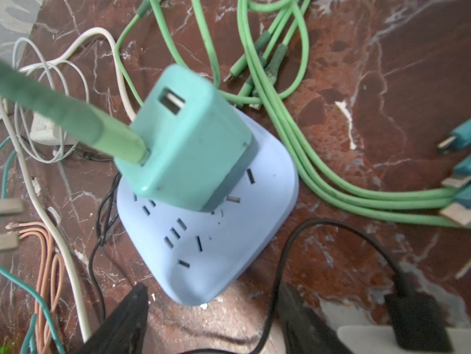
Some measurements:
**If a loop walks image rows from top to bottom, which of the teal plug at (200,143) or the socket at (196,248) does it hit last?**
The socket.

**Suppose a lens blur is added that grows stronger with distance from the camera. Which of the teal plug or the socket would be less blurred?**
The teal plug.

